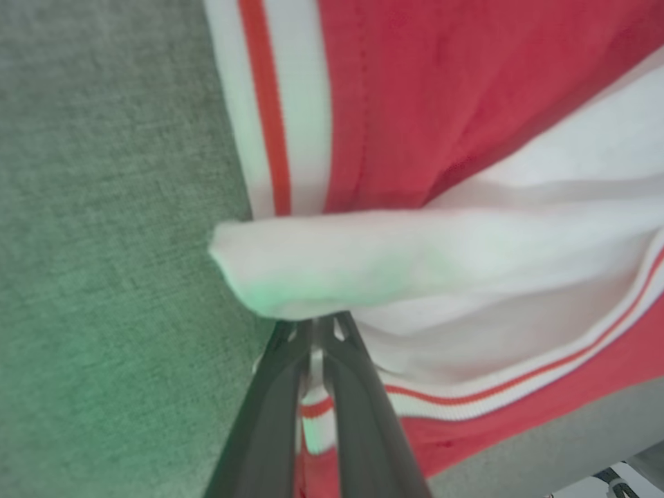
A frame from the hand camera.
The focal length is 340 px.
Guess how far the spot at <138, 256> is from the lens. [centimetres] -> The spot at <138, 256> sits about 6.7 cm away.
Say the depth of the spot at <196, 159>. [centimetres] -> Close to 6.5 cm.
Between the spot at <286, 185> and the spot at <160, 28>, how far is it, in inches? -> About 1.3 in apart.
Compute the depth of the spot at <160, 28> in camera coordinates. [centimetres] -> I'd estimate 5.6 cm.
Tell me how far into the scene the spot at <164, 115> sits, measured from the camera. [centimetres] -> Around 6.0 cm.
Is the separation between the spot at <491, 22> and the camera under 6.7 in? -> Yes
